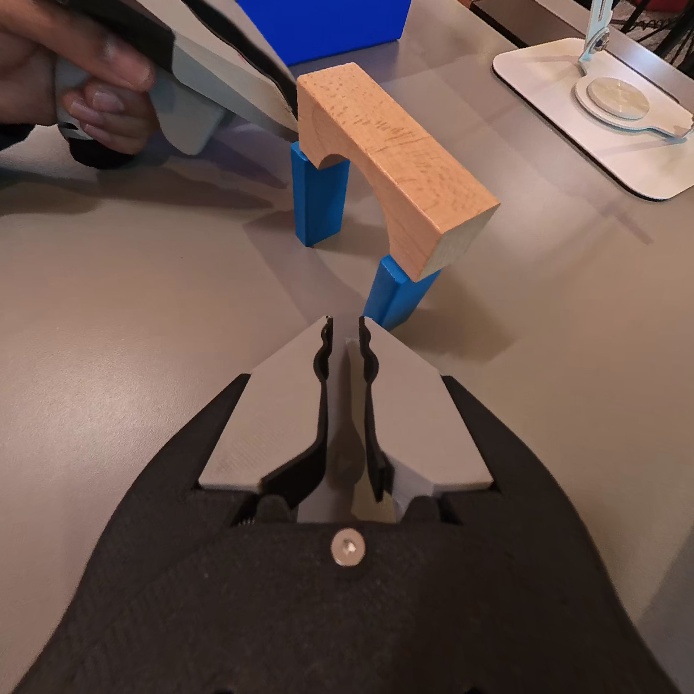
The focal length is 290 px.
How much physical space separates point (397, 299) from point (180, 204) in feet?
0.549

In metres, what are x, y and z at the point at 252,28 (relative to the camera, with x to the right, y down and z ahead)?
(-0.049, -0.167, 0.152)

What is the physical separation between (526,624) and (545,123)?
388 mm

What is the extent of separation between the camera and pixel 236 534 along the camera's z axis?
51mm

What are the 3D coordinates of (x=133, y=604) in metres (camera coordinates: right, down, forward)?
(-0.032, 0.038, 0.043)

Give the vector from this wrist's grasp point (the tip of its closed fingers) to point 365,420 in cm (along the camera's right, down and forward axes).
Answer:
(0.6, 3.5, -7.2)

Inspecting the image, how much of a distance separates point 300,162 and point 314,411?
0.128m

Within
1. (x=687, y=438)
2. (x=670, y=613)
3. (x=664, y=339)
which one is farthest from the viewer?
(x=664, y=339)

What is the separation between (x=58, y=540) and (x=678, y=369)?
35.4 centimetres

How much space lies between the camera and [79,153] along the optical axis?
191mm

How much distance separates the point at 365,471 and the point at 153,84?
0.216 m

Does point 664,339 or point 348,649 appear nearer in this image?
point 348,649

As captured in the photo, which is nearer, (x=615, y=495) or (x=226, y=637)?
(x=226, y=637)

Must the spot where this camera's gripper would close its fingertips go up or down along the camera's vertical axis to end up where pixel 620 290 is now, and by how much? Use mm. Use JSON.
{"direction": "up", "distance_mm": 27}

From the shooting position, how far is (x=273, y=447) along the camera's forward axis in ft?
0.233

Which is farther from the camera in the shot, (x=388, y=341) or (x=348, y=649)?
(x=388, y=341)

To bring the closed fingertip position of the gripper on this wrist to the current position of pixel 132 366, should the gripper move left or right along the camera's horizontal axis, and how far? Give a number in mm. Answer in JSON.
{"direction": "left", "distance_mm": 113}

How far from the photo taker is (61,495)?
13.0cm

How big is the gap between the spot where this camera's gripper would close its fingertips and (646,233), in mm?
272

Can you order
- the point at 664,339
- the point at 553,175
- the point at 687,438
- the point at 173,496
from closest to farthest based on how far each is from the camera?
the point at 173,496, the point at 687,438, the point at 664,339, the point at 553,175

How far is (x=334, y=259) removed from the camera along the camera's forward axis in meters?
0.195

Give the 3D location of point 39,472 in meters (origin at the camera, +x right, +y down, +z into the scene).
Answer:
(-0.139, 0.057, 0.132)

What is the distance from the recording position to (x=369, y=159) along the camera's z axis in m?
0.104

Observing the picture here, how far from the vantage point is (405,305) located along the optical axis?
15.1 cm

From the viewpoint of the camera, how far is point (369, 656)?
0.039m

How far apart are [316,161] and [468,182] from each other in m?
0.072

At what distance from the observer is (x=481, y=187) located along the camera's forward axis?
0.336 ft
